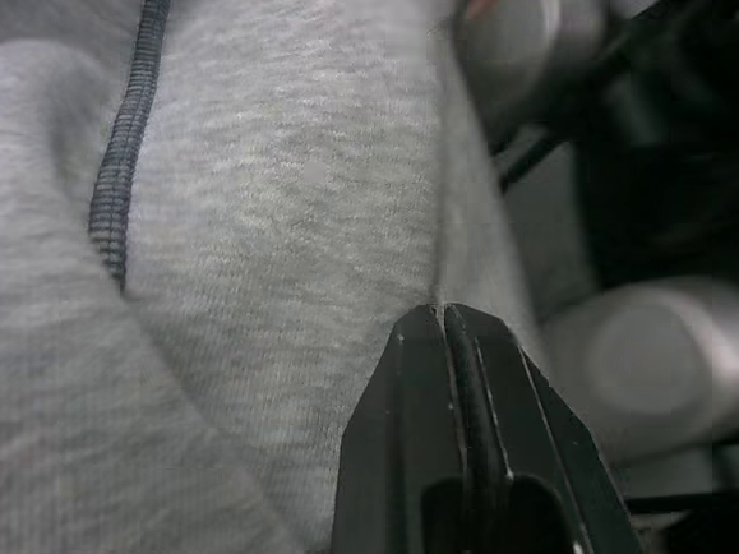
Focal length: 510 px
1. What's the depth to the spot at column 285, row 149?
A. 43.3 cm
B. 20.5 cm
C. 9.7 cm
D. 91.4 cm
C. 9.7 cm
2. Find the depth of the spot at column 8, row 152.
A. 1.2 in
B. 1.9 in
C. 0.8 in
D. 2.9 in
D. 2.9 in
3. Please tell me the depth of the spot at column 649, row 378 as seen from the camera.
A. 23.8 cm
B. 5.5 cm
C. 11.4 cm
A. 23.8 cm
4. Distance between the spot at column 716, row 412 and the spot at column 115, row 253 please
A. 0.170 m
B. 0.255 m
B. 0.255 m
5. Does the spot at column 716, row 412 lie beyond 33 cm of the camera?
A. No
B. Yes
A. No
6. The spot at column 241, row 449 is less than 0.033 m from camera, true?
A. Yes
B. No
B. No
